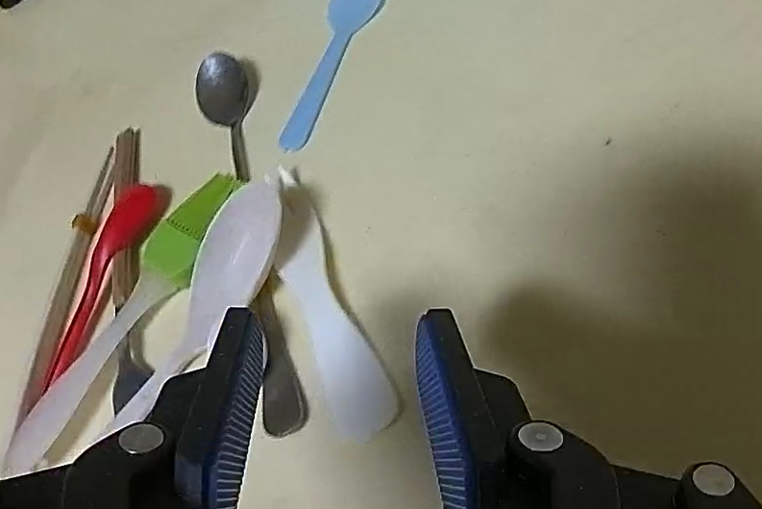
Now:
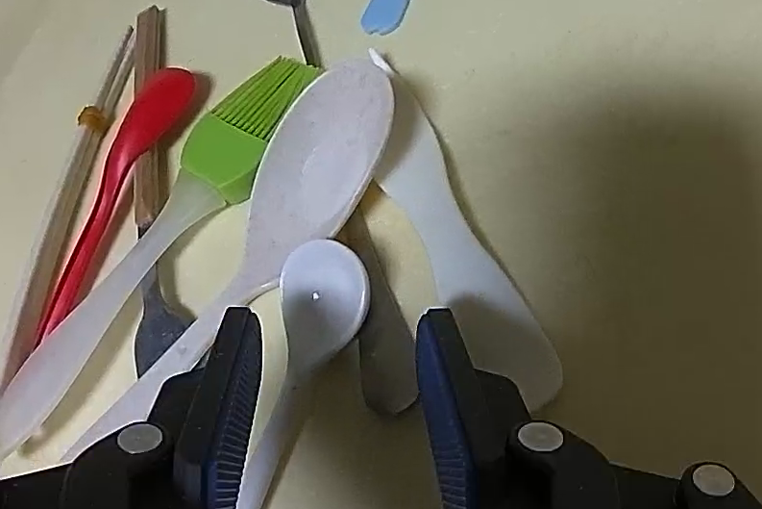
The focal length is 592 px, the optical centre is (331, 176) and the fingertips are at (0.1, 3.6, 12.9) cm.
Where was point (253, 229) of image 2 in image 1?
[193, 307]
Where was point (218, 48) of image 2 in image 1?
[177, 164]
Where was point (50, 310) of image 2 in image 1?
[52, 371]
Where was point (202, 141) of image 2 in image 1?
[159, 242]
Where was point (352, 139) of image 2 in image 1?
[259, 238]
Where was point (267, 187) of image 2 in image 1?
[202, 276]
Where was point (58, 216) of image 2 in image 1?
[57, 299]
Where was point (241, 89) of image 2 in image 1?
[190, 199]
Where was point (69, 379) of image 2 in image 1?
[65, 420]
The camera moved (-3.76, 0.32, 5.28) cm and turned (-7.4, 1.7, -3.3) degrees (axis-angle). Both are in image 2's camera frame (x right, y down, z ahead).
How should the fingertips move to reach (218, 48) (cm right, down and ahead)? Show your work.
In image 1: (177, 164)
Lens distortion: small
Corrected for the turn = (177, 164) rotated by (7.4, -1.7, 3.3) degrees = (159, 77)
Parallax in x = 159 − 218 = -59 px
Pixels from centre = 159 − 331 = -172 px
Depth = (focal length × move right − pixels from centre × move ahead) / parallax = (592 × (-3.76) − (-172) × 5.28) / (-59) = (-2225.92 − (-908.16)) / (-59) = -1317.76 / (-59) = 22.3 cm
Right of the camera ≈ -4.4 cm
Down from the camera ≈ -5.0 cm
From the fingertips = (right, down, depth) − fingertips = (-4.4, -5.0, 22.3) − (0.1, 3.6, 12.9) = (-4.5, -8.6, 9.4) cm
If I closed now, would that point be between the fingertips? no
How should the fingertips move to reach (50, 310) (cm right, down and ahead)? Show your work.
In image 1: (52, 371)
Lens distortion: too large to triangulate
Depth ≈ 17.6 cm
Right of the camera ≈ -9.3 cm
Down from the camera ≈ 4.4 cm
From the fingertips = (right, down, depth) − fingertips = (-9.3, 4.4, 17.6) − (0.1, 3.6, 12.9) = (-9.4, 0.8, 4.7) cm
If I closed now, would that point be between the fingertips? no
